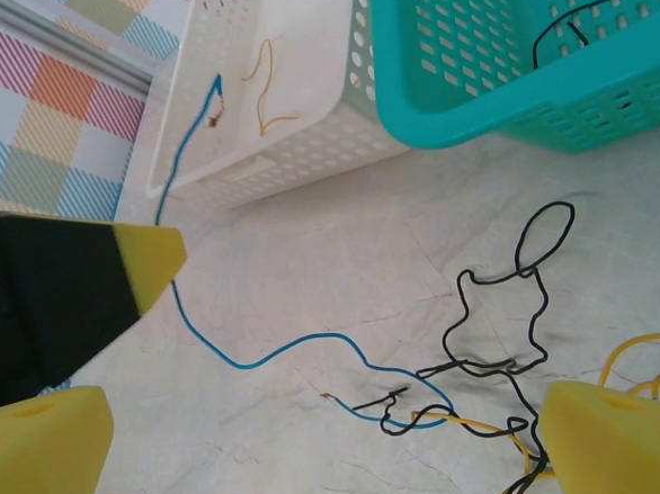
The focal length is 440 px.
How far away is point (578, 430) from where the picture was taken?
0.083m

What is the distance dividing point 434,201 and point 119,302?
0.629 ft

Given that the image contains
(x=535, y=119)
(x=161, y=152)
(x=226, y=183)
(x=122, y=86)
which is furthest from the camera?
(x=122, y=86)

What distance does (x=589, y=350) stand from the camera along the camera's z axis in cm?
19.8

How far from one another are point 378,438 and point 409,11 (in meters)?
0.225

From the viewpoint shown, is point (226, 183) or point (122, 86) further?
point (122, 86)

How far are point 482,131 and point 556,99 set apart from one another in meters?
0.023

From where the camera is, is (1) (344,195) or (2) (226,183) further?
(2) (226,183)

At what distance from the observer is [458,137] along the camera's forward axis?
148mm

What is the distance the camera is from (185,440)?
15.73 inches

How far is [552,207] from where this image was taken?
0.225 meters

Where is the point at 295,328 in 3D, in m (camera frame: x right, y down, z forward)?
(-0.026, 0.061, 0.337)

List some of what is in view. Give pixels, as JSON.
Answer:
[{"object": "blue cable", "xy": [244, 365]}]

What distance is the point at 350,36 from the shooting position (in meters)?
0.245

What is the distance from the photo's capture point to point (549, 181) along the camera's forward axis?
23.0cm

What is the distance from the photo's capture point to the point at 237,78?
49.1 centimetres

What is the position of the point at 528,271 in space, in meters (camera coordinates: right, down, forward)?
(0.100, 0.012, 0.225)

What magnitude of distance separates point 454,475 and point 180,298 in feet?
1.132
